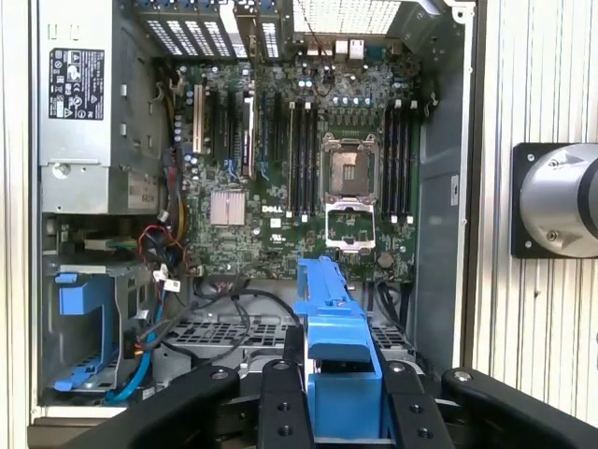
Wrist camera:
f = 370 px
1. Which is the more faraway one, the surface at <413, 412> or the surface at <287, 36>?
the surface at <287, 36>
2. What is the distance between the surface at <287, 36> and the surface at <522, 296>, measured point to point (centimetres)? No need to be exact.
approx. 47 cm
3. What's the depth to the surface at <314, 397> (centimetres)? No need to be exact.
approx. 11 cm
